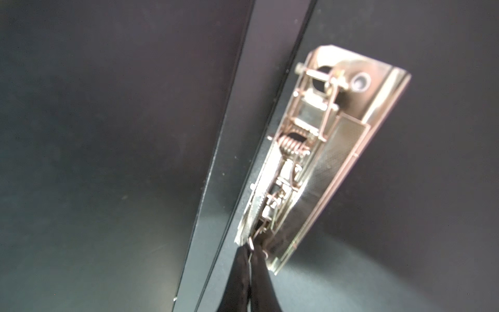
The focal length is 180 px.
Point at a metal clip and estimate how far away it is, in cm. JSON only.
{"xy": [349, 88], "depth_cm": 6.6}
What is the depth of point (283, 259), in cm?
9.8
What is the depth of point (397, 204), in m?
0.071
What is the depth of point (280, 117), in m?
0.082
